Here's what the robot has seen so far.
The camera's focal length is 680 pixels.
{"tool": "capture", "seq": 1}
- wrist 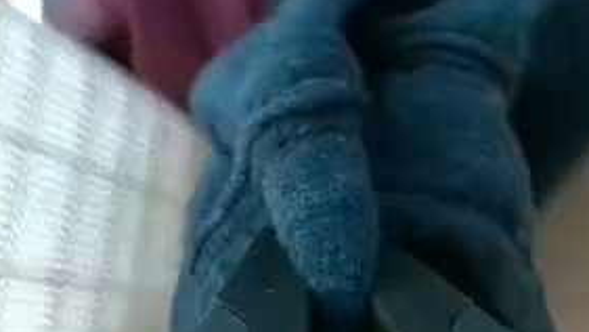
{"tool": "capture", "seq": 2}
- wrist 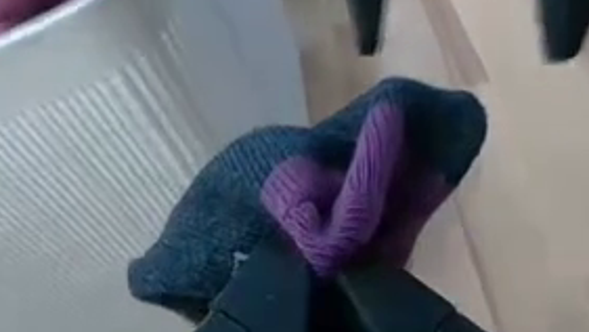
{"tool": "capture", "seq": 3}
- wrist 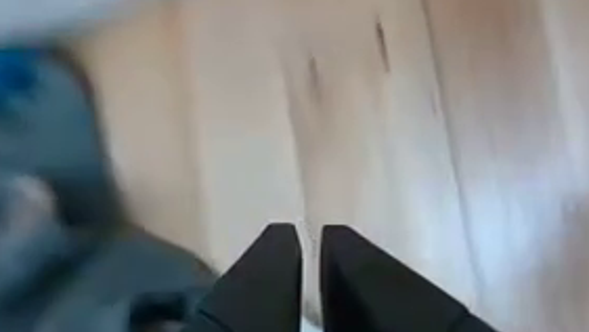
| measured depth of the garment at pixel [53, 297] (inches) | 10 |
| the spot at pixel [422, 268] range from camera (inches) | 8 |
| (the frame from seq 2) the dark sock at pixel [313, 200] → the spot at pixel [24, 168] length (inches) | 6 |
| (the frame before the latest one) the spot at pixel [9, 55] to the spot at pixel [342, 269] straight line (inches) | 6 |
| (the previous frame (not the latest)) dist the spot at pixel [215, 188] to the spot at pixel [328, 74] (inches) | 15 |
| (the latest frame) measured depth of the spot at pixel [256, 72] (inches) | 10 |
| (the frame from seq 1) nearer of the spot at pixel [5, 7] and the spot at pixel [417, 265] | spot at pixel [417, 265] |
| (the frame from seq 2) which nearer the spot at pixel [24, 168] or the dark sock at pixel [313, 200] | dark sock at pixel [313, 200] |
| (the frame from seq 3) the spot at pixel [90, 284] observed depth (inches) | 10 |
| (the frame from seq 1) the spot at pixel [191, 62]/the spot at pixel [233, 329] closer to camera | spot at pixel [233, 329] |
